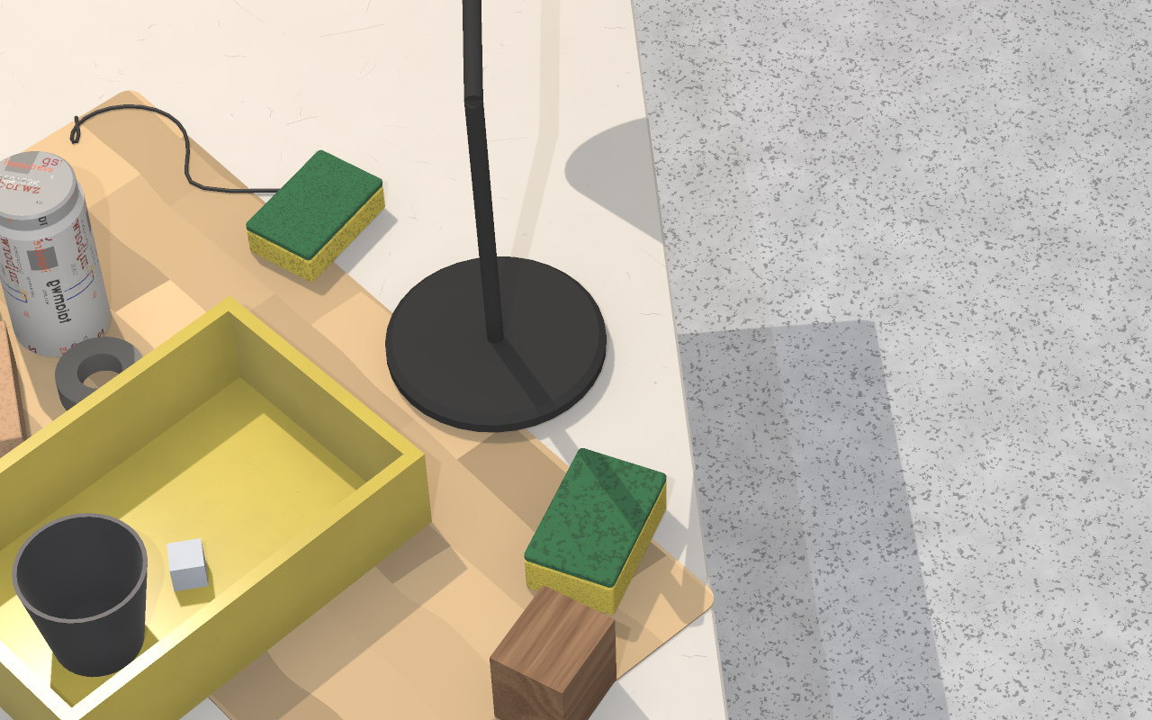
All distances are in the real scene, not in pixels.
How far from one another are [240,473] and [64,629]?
0.212 meters

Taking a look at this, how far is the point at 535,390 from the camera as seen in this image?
6.819ft

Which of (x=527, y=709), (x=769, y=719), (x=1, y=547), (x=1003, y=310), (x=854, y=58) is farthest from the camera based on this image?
(x=854, y=58)

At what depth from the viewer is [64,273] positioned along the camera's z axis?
6.770 ft

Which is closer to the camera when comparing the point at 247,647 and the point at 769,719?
the point at 247,647

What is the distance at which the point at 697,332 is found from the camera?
9.921 feet

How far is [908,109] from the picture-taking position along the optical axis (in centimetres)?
321.9

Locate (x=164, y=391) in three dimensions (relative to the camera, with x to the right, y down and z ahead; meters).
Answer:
(-0.285, 0.022, 2.055)

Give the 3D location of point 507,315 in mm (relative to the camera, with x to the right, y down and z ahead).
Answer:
(-49, -32, 2123)

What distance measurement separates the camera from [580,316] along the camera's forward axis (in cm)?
212.1

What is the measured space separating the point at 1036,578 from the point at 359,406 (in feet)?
3.342

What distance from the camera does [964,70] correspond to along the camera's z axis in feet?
10.677

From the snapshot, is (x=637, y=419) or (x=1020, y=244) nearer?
(x=637, y=419)

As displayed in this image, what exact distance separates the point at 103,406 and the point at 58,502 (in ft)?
0.258

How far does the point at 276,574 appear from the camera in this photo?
1921mm

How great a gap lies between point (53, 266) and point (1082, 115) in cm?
147.9

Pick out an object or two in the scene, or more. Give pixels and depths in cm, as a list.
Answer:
- jar [49, 256]: 204.5 cm
- block [187, 564]: 197.9 cm

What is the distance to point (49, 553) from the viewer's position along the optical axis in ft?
6.373
